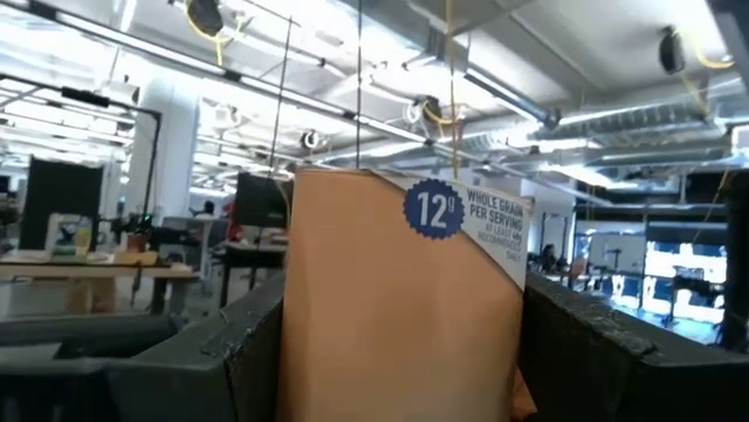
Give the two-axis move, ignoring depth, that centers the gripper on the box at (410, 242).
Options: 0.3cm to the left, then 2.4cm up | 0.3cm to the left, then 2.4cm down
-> 0.3cm to the left, then 2.4cm up
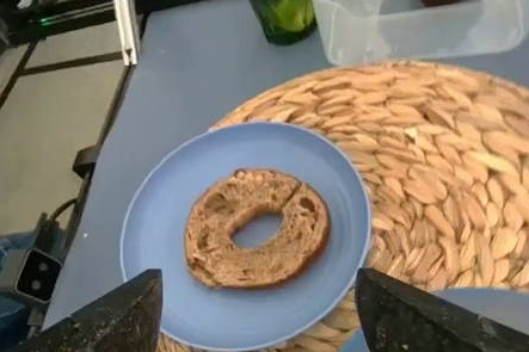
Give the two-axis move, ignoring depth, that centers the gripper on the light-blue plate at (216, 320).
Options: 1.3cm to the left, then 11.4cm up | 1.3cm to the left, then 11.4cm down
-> 1.3cm to the left, then 11.4cm down
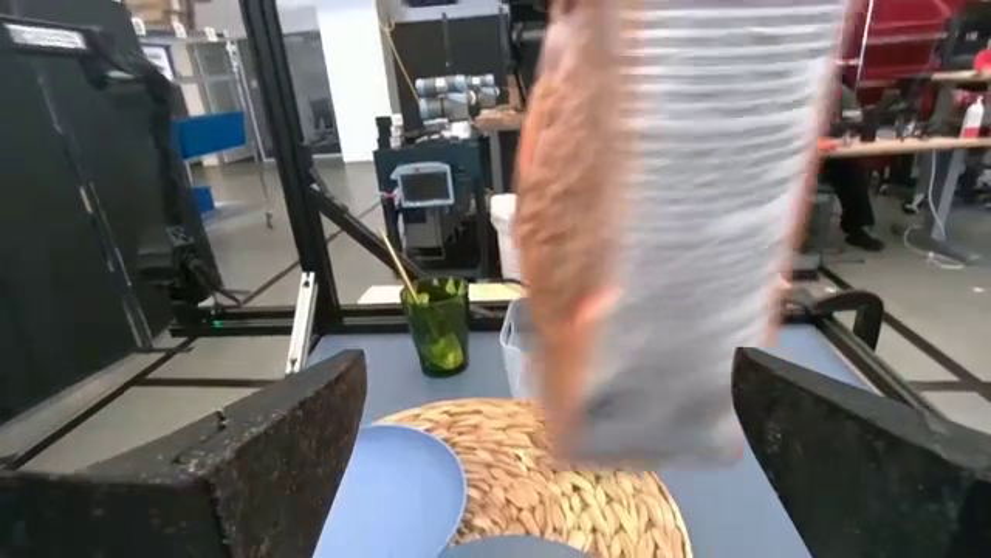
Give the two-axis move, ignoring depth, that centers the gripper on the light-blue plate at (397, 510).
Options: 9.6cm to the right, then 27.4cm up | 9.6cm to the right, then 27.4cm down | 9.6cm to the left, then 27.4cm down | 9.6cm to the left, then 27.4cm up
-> 9.6cm to the left, then 27.4cm down
